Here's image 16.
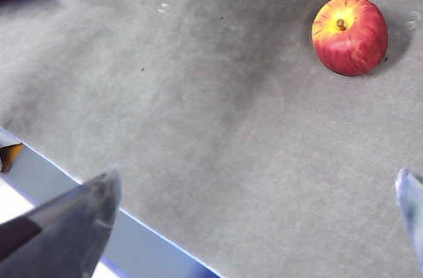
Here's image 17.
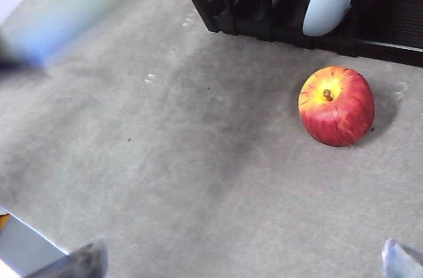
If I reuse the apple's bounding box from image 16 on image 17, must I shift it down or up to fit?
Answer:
down
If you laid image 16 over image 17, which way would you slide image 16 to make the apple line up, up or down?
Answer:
down
